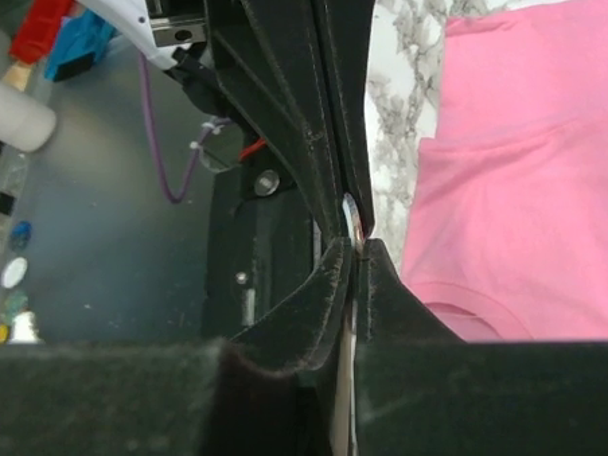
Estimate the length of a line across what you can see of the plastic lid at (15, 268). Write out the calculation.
Real span ≈ 4.0 cm
Edge pixels: (7, 286), (21, 258)
Apparent span = sqrt((21 - 7)^2 + (286 - 258)^2) = 31 px
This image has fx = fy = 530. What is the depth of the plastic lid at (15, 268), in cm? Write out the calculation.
Depth = focal length * real span / apparent span = 530 * 4.0 / 31 = 68.4 cm
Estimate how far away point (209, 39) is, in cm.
17.4
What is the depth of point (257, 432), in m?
0.045
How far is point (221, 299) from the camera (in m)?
0.518
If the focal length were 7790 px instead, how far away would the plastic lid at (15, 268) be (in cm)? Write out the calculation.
Depth = focal length * real span / apparent span = 7790 * 4.0 / 31 = 1005.2 cm
